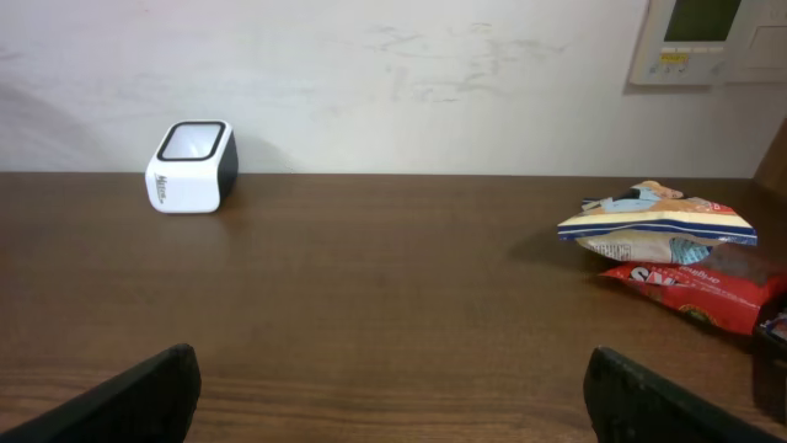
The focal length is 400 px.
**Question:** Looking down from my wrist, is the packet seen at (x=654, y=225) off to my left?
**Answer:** no

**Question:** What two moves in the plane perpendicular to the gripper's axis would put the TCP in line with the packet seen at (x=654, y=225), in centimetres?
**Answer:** To center the packet seen at (x=654, y=225) on the tool axis, the gripper moves 19.7 cm right and 5.6 cm down.

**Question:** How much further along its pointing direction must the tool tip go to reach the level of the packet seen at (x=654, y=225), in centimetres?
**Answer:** Ignoring sideways offset, the packet seen at (x=654, y=225) is ahead of the fingertips along the gripper's pointing direction by 19.8 cm.

